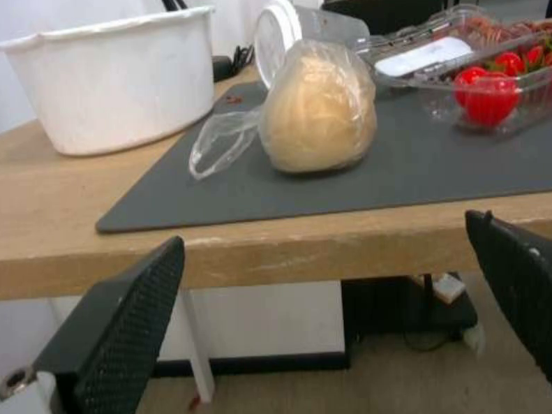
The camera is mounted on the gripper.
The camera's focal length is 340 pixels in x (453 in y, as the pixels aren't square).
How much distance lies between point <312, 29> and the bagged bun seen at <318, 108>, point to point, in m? 0.226 meters
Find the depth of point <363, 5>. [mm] 633 millimeters
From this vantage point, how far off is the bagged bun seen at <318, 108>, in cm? 21.2 centimeters
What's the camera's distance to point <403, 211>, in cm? 18.2 centimeters
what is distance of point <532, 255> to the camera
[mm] 82 millimeters
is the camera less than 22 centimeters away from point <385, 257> yes
